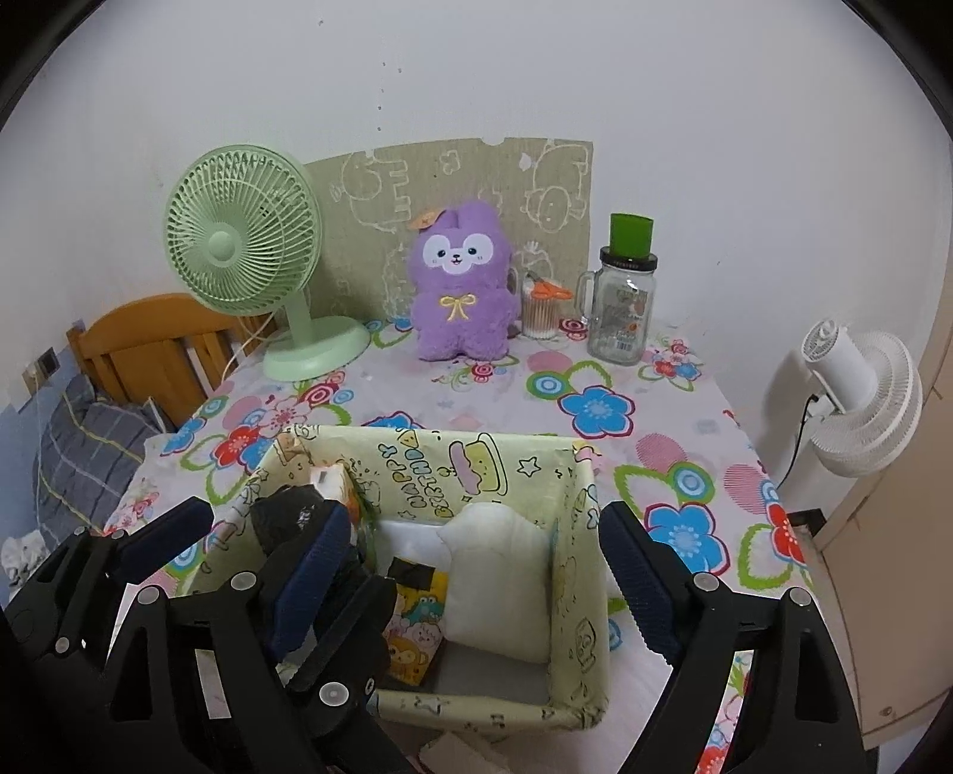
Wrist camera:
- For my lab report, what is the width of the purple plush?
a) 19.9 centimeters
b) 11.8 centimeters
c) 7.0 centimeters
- b)
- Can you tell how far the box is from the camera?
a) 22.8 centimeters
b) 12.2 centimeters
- a)
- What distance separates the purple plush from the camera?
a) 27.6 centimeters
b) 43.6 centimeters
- b)
